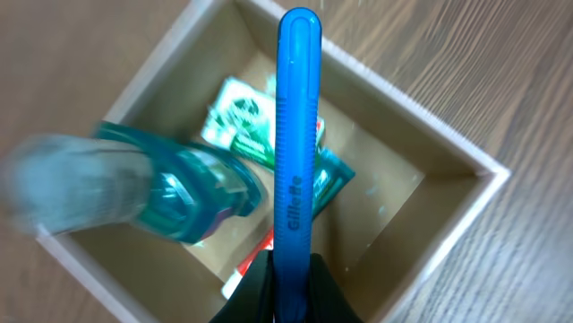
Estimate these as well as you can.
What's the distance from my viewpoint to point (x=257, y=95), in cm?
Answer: 22.9 centimeters
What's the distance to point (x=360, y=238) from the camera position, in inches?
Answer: 9.5 inches
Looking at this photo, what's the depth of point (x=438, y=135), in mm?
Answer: 148 millimeters
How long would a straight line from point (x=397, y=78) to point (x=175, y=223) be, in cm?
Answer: 21.2 centimeters
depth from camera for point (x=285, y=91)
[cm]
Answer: 7.2 centimeters
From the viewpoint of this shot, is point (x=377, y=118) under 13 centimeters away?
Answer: No
